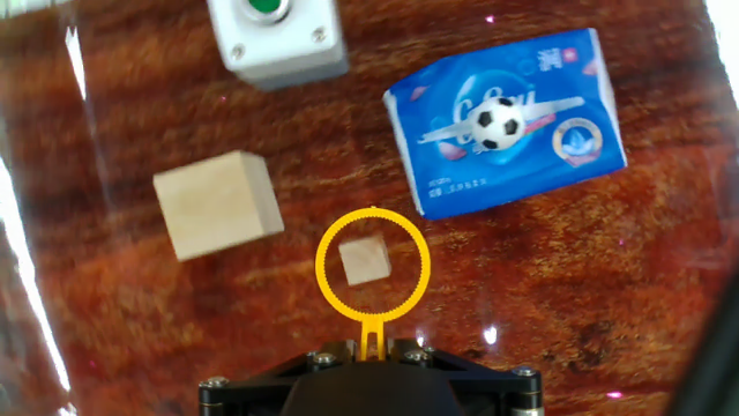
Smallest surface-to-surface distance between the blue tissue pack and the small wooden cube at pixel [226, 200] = 98 millimetres
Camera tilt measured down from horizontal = 86°
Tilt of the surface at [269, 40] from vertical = 87°
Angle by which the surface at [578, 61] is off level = 7°
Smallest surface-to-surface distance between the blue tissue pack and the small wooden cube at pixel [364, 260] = 33 millimetres
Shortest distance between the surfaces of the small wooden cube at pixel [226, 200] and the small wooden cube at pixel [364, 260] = 45 millimetres
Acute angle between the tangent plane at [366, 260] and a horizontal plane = 2°
